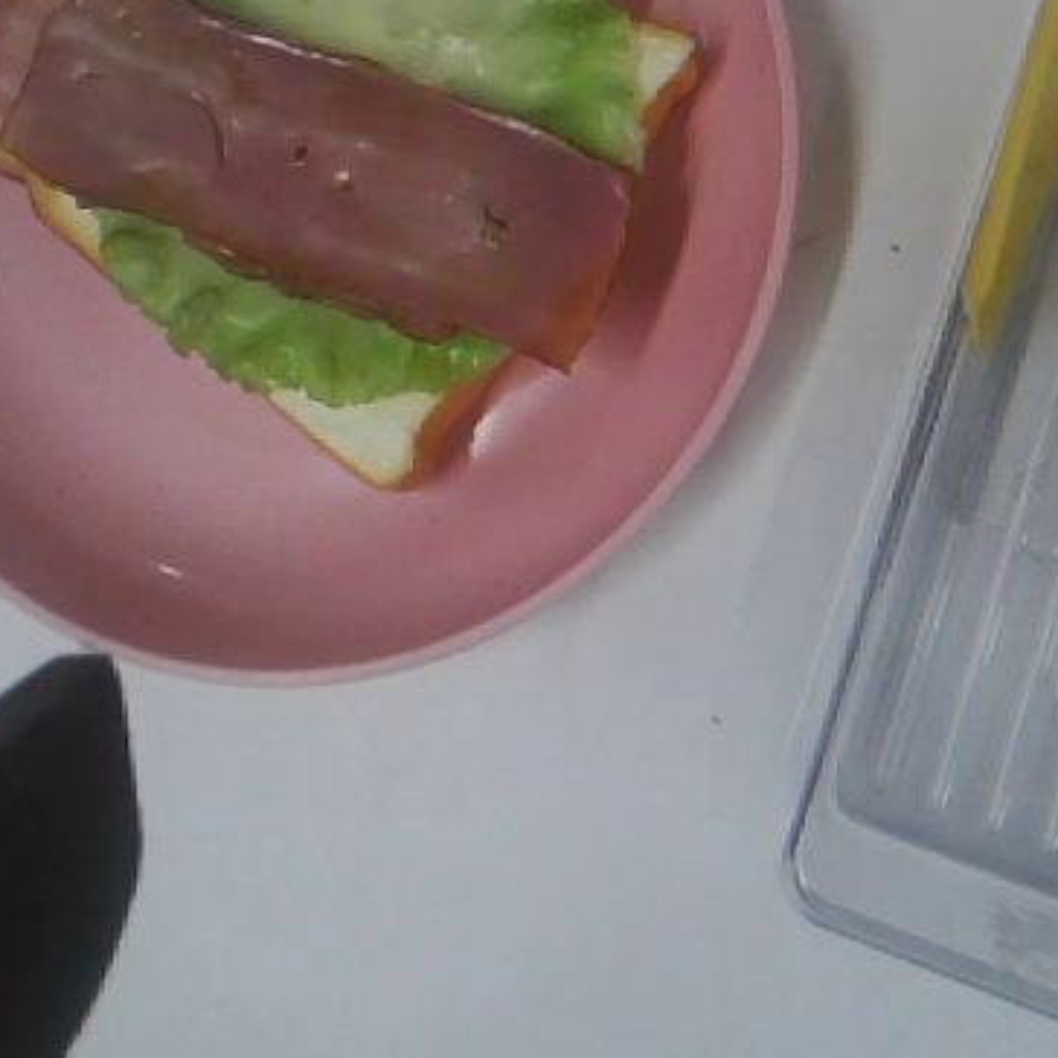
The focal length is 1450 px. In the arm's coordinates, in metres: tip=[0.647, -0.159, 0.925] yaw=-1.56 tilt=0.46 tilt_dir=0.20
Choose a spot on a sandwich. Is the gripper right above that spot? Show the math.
Sandwich: pixel (335, 106)
Where the gripper would land: (671, 588)
Gap right in the image ≈ -0.064 m
Gap up in the image ≈ 0.095 m
Image right, in the arm's axes = (cos(yaw), sin(yaw)) = (cos(-1.56), sin(-1.56)) = (0.011, -1.000)
Image up, in the arm's axes = (-sin(yaw), cos(yaw)) = (1.000, 0.011)
Move = gap right · image right + gap up · image up = -0.064 · (0.011, -1.000) + 0.095 · (1.000, 0.011) = (0.094, 0.065) m
New position = tip + move = (0.647, -0.159) + (0.094, 0.065) = (0.741, -0.094) m
Distance to move = √(0.094² + 0.065²) = 0.114 m
Lined up (within 0.02 m)? 0.114 ≥ 0.02, so no
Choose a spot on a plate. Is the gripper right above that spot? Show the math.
Plate: pixel (123, 492)
Where the gripper would land: (671, 588)
Gap right in the image ≈ -0.117 m
Gap up in the image ≈ 0.019 m
Image right, in the arm's axes = (cos(yaw), sin(yaw)) = (cos(-1.56), sin(-1.56)) = (0.011, -1.000)
Image up, in the arm's axes = (-sin(yaw), cos(yaw)) = (1.000, 0.011)
Move = gap right · image right + gap up · image up = -0.117 · (0.011, -1.000) + 0.019 · (1.000, 0.011) = (0.018, 0.117) m
New position = tip + move = (0.647, -0.159) + (0.018, 0.117) = (0.665, -0.042) m
Distance to move = √(0.018² + 0.117²) = 0.118 m
Lined up (within 0.02 m)? 0.118 ≥ 0.02, so no
